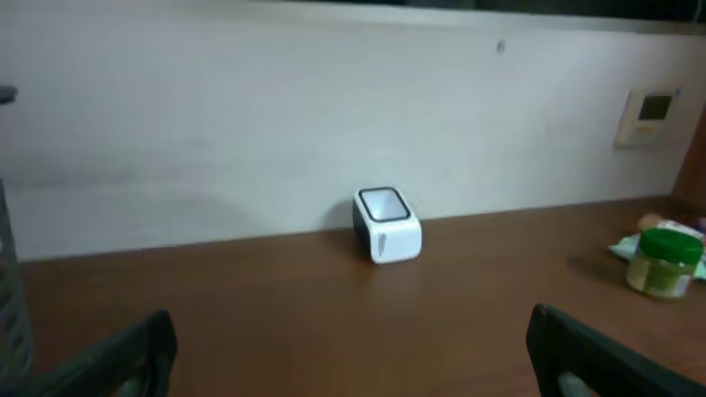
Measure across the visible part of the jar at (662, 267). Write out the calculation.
Physical span: about 9.8 cm
Endpoints: (651, 296), (676, 232)
Span in the image = sqrt((676 - 651)^2 + (296 - 232)^2) = 69 px
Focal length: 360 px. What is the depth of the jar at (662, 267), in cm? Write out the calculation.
Distance from the camera = focal length * physical span / span in the image = 360 * 9.8 / 69 = 51.1 cm
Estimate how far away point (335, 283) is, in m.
0.525
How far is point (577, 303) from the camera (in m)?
0.495
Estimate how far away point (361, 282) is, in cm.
53.0
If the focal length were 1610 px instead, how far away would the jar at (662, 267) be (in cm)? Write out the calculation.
Distance from the camera = focal length * physical span / span in the image = 1610 * 9.8 / 69 = 228.7 cm
